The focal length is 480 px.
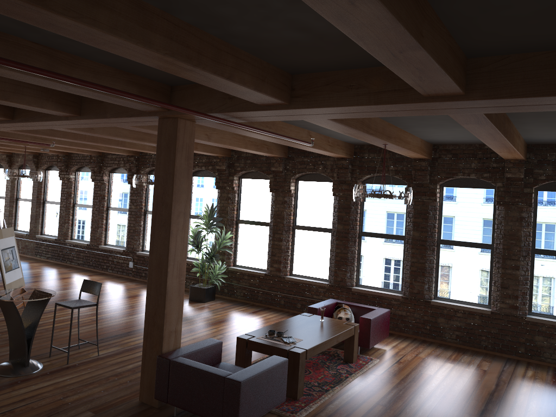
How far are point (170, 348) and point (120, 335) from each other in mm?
2682

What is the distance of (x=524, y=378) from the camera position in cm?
669

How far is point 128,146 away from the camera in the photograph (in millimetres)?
10107

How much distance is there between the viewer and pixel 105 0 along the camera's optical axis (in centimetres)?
257

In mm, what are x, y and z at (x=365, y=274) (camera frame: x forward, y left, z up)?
(9130, -1664, -1674)

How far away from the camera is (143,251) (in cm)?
1227

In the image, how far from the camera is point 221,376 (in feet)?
14.8

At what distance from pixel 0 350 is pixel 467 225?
24.2ft

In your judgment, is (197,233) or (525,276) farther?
(197,233)

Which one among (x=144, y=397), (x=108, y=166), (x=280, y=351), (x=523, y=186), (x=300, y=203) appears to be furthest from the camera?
(x=108, y=166)

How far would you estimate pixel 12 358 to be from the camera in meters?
5.93

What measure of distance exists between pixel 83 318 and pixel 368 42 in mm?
7563

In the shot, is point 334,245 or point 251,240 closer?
point 334,245

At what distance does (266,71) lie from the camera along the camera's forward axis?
3.91 meters

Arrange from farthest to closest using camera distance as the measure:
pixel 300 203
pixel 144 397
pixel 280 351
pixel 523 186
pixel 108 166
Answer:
1. pixel 108 166
2. pixel 300 203
3. pixel 523 186
4. pixel 280 351
5. pixel 144 397

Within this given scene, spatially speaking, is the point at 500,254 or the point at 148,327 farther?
the point at 500,254

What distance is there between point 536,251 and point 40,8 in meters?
7.71

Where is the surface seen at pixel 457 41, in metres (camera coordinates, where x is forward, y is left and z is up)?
(3.14, -1.17, 0.94)

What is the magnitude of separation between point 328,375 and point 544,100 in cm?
443

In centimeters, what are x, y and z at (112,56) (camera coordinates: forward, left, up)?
(404, 139, 109)

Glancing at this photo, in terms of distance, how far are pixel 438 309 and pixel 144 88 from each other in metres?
6.18

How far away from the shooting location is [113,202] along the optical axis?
1305cm

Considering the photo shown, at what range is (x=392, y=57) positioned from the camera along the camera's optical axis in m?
2.69
